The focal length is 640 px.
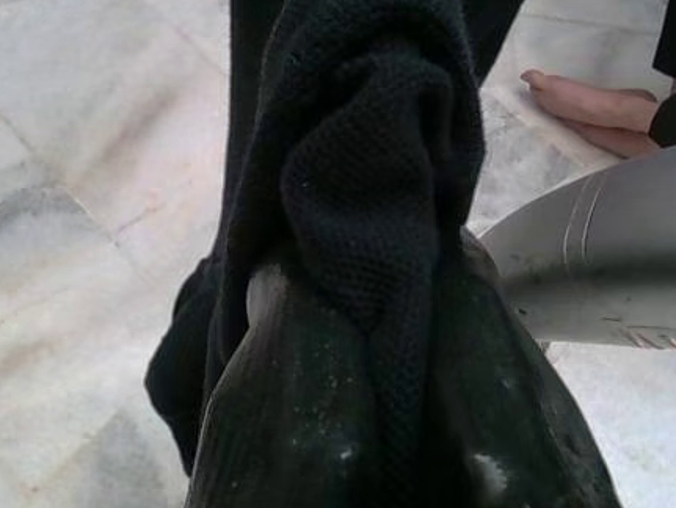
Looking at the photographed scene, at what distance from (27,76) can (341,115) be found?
1.084 m

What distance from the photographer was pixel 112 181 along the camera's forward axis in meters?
0.927

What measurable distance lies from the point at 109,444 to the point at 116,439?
0.010m

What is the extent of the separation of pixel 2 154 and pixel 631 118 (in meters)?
0.947

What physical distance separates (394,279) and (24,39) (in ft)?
3.767

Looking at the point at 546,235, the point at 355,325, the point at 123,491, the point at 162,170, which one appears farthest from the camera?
the point at 162,170

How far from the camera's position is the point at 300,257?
0.069 meters

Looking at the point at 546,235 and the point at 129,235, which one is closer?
the point at 546,235

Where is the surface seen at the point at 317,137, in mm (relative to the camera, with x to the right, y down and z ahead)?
(-2, -12, 66)

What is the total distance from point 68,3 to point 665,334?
1080 millimetres

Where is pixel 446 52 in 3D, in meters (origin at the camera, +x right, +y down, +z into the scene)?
(0.012, -0.023, 0.071)

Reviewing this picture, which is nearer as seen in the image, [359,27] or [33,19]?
[359,27]

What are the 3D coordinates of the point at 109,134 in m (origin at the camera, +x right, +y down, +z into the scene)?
(-0.352, -0.185, 0.962)

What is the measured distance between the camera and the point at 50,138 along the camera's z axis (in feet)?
3.101

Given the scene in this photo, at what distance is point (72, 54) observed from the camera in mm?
1018

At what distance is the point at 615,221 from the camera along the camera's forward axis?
0.336m

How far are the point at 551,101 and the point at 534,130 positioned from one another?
63 mm

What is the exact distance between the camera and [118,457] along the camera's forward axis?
30.11 inches

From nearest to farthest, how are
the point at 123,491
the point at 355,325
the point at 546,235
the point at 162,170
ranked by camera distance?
the point at 355,325
the point at 546,235
the point at 123,491
the point at 162,170

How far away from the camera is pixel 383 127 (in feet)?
0.211

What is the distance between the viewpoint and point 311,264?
0.215 ft

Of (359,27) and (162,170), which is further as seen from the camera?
(162,170)

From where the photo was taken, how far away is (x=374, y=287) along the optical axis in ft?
0.205
